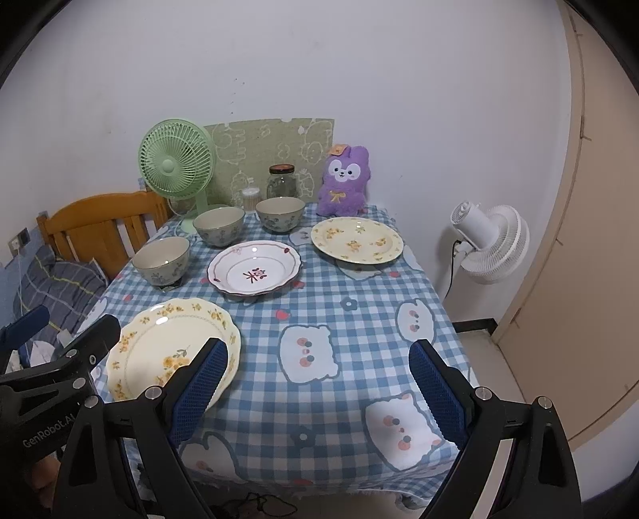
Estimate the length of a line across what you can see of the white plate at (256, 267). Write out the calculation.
Real size ≈ 17.4 cm
Opposite edges: (207, 274), (300, 261)
Apparent size = √((300 − 207)² + (274 − 261)²) = 94 px
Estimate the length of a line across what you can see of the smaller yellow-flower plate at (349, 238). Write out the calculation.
Real size ≈ 20.3 cm
Opposite edges: (311, 232), (402, 248)
Apparent size = √((402 − 311)² + (248 − 232)²) = 92 px
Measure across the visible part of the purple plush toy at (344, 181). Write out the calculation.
Real size ≈ 12.1 cm
Opposite edges: (322, 177), (365, 185)
Apparent size = √((365 − 322)² + (185 − 177)²) = 44 px
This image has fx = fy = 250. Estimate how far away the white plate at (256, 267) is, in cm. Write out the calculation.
Depth = focal length × real size ÷ apparent size = 250 × 17.4 ÷ 94 = 46.3 cm
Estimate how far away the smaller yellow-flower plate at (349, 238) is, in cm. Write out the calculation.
Depth = focal length × real size ÷ apparent size = 250 × 20.3 ÷ 92 = 55.2 cm
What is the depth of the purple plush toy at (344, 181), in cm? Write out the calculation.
Depth = focal length × real size ÷ apparent size = 250 × 12.1 ÷ 44 = 68.8 cm
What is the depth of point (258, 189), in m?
0.69
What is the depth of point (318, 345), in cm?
34.1
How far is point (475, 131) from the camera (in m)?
0.61
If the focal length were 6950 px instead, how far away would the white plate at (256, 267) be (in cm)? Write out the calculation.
Depth = focal length × real size ÷ apparent size = 6950 × 17.4 ÷ 94 = 1286.5 cm
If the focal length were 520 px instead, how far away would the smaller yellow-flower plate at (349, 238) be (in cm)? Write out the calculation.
Depth = focal length × real size ÷ apparent size = 520 × 20.3 ÷ 92 = 114.7 cm
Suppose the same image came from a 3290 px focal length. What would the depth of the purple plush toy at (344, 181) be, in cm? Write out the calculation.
Depth = focal length × real size ÷ apparent size = 3290 × 12.1 ÷ 44 = 904.8 cm
